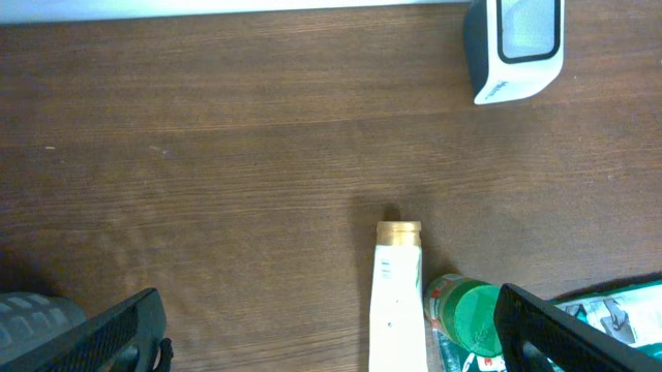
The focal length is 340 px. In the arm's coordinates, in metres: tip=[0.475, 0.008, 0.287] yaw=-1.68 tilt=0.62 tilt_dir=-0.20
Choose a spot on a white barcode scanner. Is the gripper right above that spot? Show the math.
White barcode scanner: pixel (513, 27)
Spot straight below the gripper: (313, 256)
Error right in the picture ≈ 0.208 m
Error up in the picture ≈ 0.246 m
Picture right, in the arm's axes = (cos(yaw), sin(yaw)) = (cos(-1.68), sin(-1.68)) = (-0.109, -0.994)
Picture up, in the arm's axes = (-sin(yaw), cos(yaw)) = (0.994, -0.109)
Move = error right · picture right + error up · picture up = 0.208 · (-0.109, -0.994) + 0.246 · (0.994, -0.109) = (0.222, -0.234) m
New position = tip + move = (0.475, 0.008) + (0.222, -0.234) = (0.697, -0.226) m
Length of the move = √(0.222² + (-0.234)²) = 0.323 m
Lined up (within 0.02 m)? 0.323 ≥ 0.02, so no
